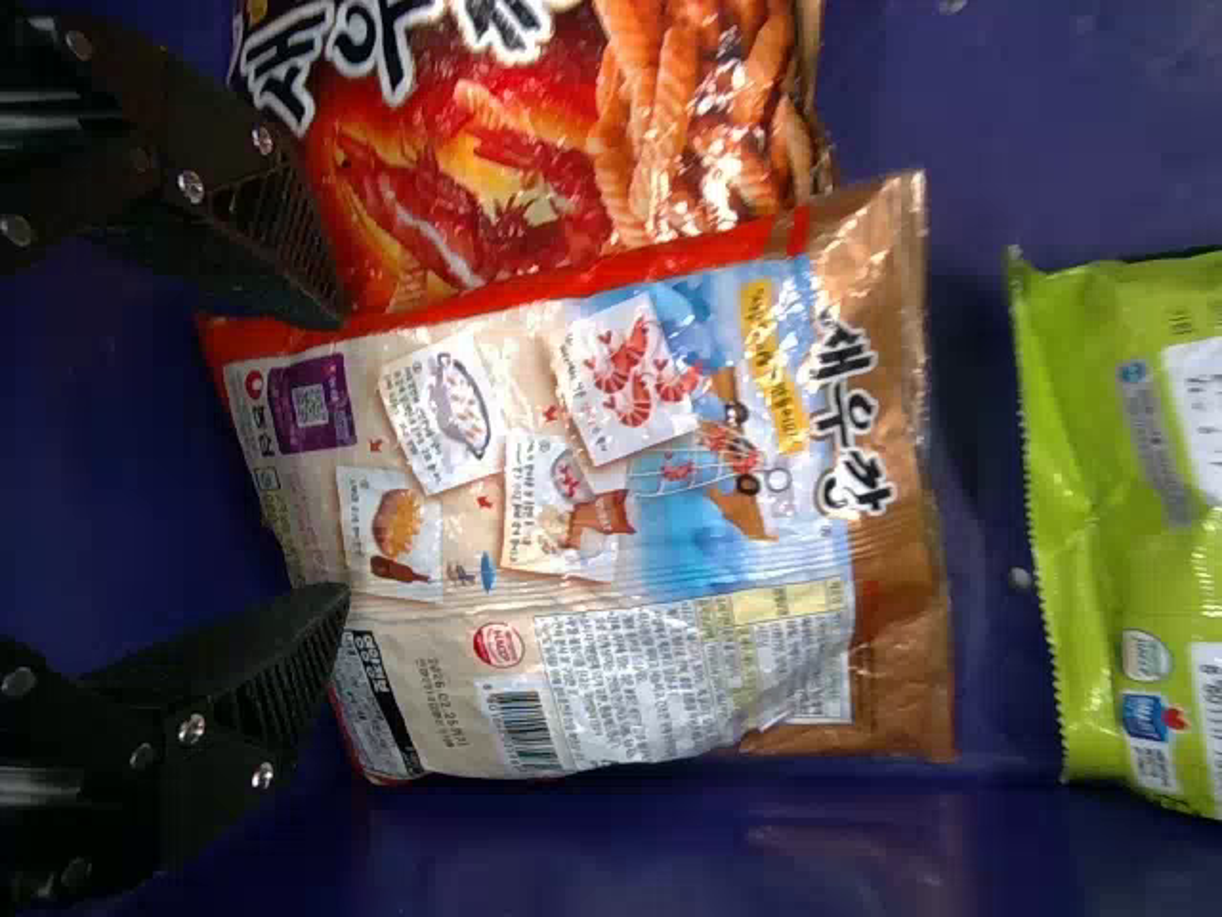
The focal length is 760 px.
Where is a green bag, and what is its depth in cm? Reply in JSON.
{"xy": [1146, 535], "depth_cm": 18.5}
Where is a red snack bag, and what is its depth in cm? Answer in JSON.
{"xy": [552, 134], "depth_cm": 21.4}
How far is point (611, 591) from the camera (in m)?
0.210
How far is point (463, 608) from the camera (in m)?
0.219
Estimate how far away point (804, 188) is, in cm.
21.7
